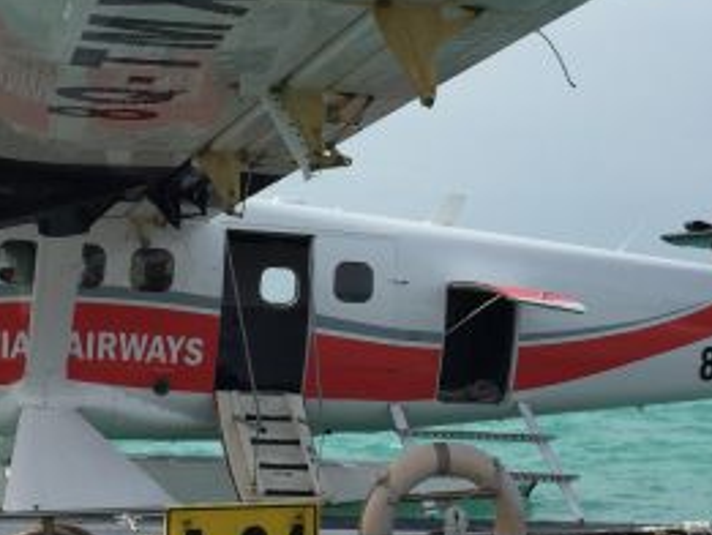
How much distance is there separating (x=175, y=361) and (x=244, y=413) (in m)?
0.68

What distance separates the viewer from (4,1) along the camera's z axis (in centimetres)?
617

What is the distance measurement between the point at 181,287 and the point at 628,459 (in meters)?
17.1

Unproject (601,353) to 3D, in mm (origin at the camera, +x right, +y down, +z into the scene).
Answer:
(2186, 759, 13045)

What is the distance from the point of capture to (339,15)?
654 centimetres

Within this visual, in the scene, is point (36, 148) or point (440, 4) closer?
point (440, 4)

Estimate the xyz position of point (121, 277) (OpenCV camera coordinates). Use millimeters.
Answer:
(-1854, 74, 11351)

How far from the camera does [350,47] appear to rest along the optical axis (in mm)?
7225

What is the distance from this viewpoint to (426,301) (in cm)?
1248

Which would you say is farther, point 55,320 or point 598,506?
point 598,506

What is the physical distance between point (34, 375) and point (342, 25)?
17.4 ft

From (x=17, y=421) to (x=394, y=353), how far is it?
3240 mm

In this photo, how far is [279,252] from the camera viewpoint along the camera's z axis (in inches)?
470

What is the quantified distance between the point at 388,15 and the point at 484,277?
6378 mm

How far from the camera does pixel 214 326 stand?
11621 millimetres

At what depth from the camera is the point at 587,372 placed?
1302 centimetres

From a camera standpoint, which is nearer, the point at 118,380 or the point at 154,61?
the point at 154,61

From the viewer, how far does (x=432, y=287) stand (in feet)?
41.0

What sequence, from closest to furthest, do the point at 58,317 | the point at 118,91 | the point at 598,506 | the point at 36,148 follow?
the point at 118,91 < the point at 36,148 < the point at 58,317 < the point at 598,506

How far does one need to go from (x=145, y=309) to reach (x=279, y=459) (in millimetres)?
1582

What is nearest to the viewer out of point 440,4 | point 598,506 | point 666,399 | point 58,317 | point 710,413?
point 440,4

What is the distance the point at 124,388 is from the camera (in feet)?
37.1

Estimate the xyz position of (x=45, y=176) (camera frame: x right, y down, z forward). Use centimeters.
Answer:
(-212, -62, 973)
